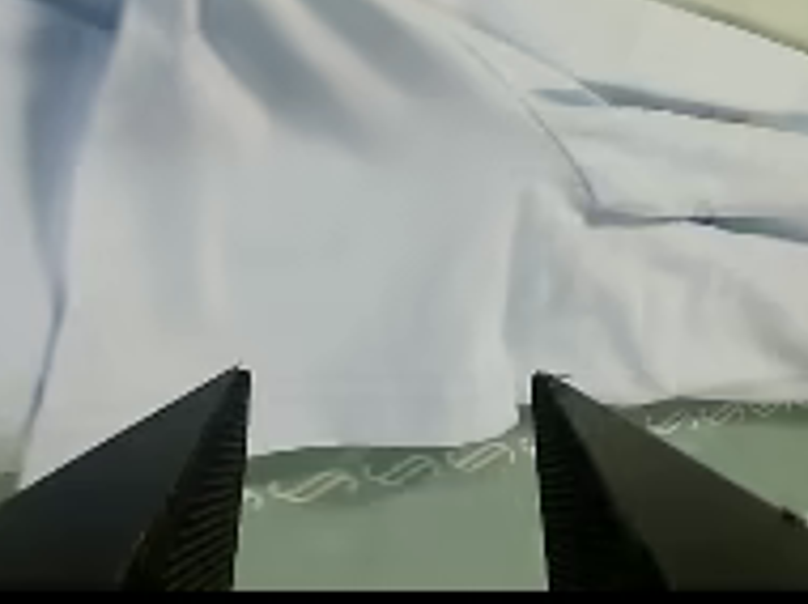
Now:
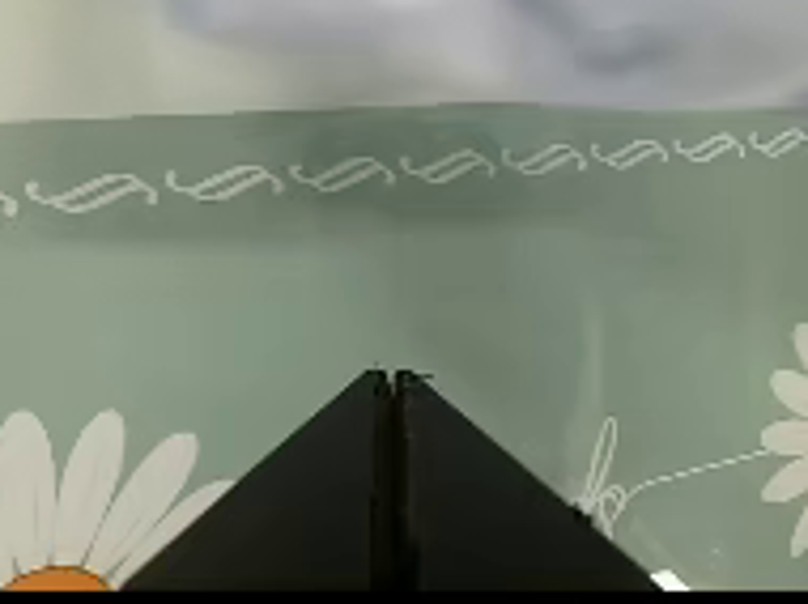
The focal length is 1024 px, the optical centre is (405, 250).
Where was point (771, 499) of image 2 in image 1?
out of view
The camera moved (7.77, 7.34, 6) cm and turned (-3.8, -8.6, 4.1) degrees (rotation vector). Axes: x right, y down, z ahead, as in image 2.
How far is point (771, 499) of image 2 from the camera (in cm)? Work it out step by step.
In image 1: out of view, so can't triangulate
Depth by eye ~ 38.3 cm
